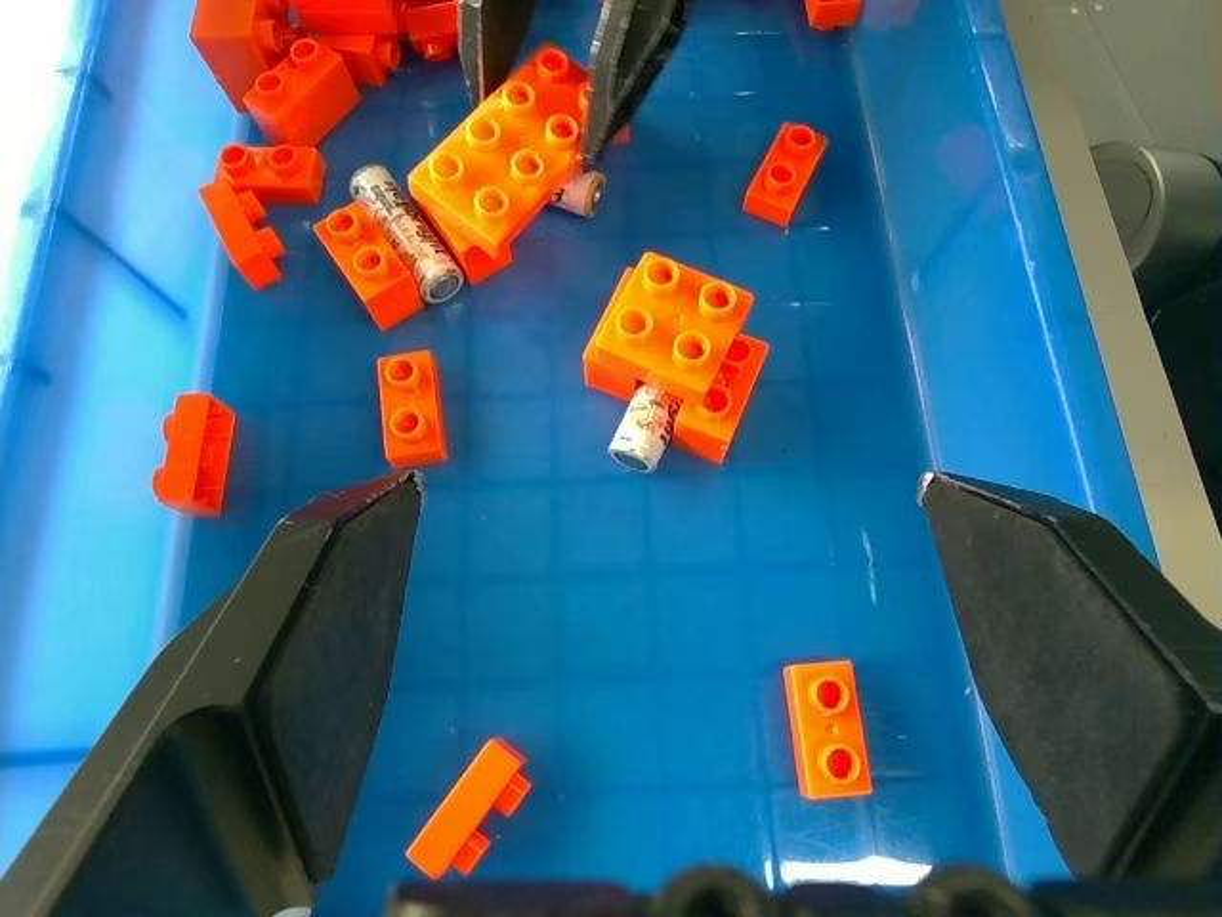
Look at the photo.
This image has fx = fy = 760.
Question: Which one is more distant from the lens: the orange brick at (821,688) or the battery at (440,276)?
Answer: The battery

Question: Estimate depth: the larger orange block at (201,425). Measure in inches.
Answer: 7.6 inches

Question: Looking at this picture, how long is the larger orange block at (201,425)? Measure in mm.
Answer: 32 millimeters

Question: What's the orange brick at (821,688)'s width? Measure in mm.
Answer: 16 millimeters

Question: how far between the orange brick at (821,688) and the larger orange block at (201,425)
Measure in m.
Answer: 0.168 meters

